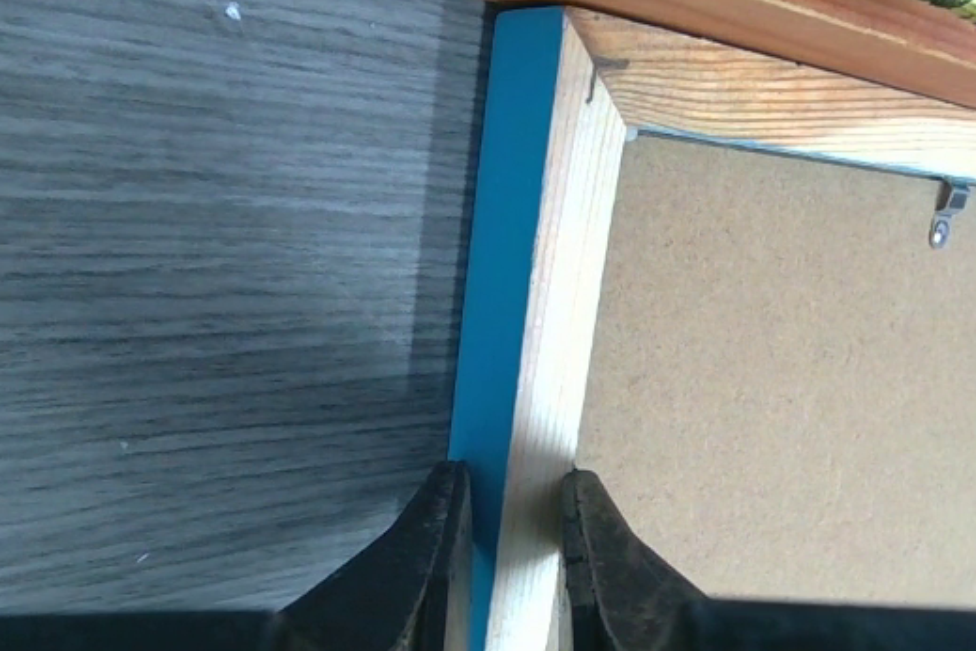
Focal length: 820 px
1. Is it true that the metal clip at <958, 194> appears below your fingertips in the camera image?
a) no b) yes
a) no
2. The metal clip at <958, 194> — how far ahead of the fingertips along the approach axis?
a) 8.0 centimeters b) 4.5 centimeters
a) 8.0 centimeters
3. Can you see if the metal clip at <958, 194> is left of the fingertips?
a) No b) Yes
a) No
